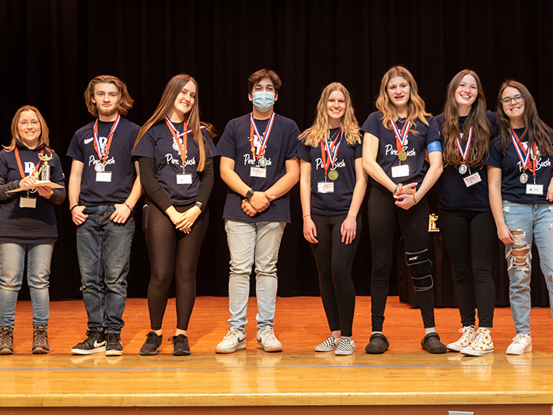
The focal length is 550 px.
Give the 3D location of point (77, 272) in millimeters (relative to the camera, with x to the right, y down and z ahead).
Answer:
(-2207, 716, 6071)

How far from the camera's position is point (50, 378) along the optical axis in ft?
8.66

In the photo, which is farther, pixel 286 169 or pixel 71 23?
pixel 71 23

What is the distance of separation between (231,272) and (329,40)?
3842 mm

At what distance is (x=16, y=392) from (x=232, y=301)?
1.26 metres

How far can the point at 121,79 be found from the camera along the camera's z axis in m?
6.10

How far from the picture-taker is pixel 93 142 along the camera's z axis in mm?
3238

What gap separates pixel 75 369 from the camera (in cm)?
280

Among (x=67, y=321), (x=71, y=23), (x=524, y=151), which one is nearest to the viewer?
(x=524, y=151)

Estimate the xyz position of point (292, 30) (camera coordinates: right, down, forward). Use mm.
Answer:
(178, -2012, 6213)

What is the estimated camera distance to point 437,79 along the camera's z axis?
20.2ft

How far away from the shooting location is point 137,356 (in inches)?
121

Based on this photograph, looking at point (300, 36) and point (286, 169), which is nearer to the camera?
point (286, 169)

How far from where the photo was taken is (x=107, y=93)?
3249 mm

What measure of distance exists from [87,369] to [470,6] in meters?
5.59

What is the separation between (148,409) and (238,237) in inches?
46.3

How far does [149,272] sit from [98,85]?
319cm

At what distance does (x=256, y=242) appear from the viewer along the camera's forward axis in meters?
3.32

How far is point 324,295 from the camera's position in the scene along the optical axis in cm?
323

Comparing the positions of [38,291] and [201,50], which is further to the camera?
[201,50]

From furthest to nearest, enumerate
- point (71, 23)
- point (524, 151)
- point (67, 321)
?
point (71, 23) > point (67, 321) > point (524, 151)

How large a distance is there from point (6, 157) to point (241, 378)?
201cm

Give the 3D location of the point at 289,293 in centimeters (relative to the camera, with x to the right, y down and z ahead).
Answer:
(15, 96, 610)
